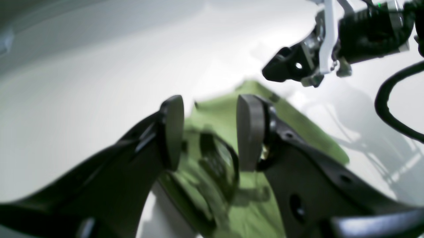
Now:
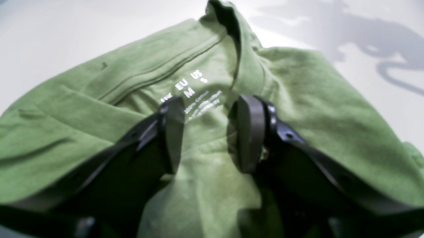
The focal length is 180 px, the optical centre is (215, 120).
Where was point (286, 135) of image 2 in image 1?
on the gripper
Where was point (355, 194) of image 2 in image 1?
on the gripper
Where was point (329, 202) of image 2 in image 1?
on the gripper
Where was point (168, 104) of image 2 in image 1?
on the gripper
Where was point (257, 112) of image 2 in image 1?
moved
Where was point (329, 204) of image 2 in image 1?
on the gripper
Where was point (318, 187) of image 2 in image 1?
on the gripper
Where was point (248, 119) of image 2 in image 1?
on the gripper
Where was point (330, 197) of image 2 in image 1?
on the gripper
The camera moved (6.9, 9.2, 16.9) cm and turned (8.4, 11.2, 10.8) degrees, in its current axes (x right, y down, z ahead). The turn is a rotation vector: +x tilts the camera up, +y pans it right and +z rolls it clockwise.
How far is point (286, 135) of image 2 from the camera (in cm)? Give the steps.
In image 1: it moves with the camera, so can't triangulate
Depth by eye ~ 8.5 cm
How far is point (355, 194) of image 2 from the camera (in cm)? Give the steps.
In image 1: it moves with the camera, so can't triangulate
Depth by eye ~ 5.1 cm
